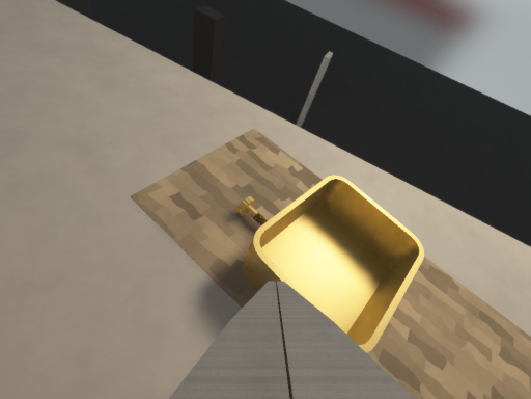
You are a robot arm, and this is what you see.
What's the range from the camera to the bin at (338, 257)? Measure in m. 0.354 m
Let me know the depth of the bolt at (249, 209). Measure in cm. 34.5 cm
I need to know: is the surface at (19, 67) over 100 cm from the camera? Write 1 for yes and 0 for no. 0
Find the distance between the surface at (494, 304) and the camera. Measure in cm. 37.7 cm
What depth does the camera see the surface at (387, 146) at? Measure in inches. 86.3 in
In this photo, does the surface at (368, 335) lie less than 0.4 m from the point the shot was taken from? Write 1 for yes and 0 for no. 1
